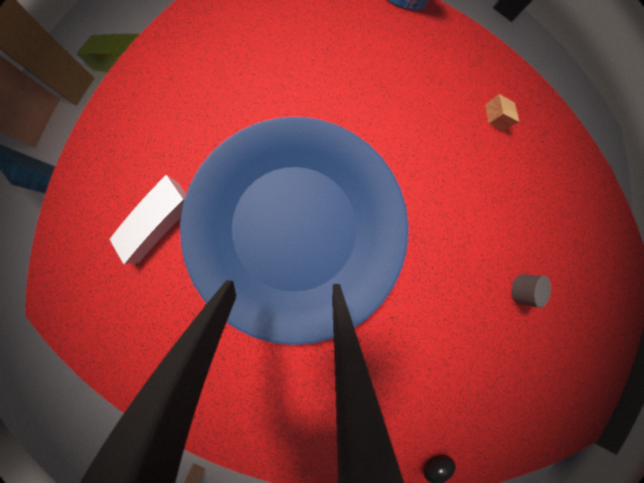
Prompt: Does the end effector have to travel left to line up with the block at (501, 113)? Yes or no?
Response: no

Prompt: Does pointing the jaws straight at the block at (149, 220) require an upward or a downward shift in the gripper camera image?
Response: up

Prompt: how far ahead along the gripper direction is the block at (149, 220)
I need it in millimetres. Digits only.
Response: 59

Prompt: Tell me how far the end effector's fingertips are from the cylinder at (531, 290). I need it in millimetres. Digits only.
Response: 259

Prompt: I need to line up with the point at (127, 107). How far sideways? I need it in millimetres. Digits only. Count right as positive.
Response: -207

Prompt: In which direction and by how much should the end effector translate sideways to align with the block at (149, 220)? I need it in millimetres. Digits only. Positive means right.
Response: -125

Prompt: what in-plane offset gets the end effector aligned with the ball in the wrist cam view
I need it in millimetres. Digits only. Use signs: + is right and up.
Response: (160, -242)

